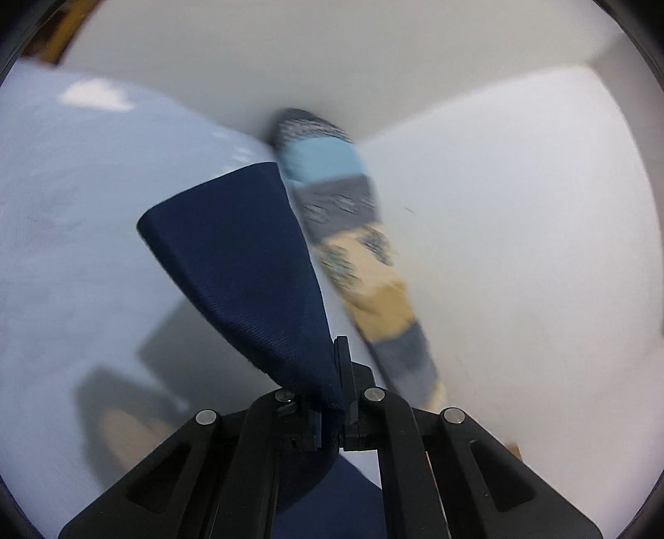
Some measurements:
How far away from the viewer does point (495, 424) sit? 42.1 in.
Work out how far point (140, 157) is from the camera's viewpoint. 8.2 in.
Measure the straight-line distance from point (229, 398) to point (140, 157). 11.1 in.
